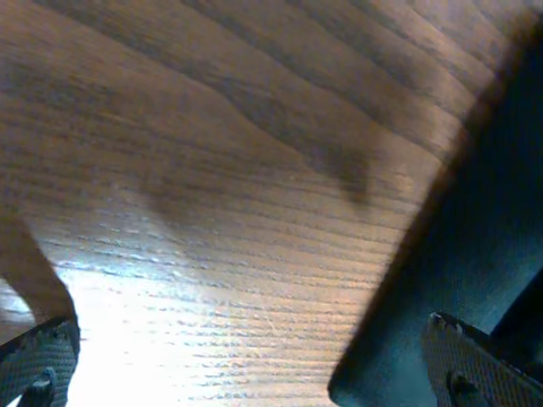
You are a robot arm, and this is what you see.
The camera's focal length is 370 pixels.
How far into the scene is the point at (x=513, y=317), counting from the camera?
Around 14.1cm.

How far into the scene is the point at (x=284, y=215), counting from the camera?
Around 11.5cm.

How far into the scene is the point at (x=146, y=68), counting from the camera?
Around 8.8cm.

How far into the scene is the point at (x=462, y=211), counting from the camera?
Around 13.8cm.

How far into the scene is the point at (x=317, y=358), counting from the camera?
Around 13.7cm.

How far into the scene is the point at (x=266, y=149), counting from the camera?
Around 10.7cm.

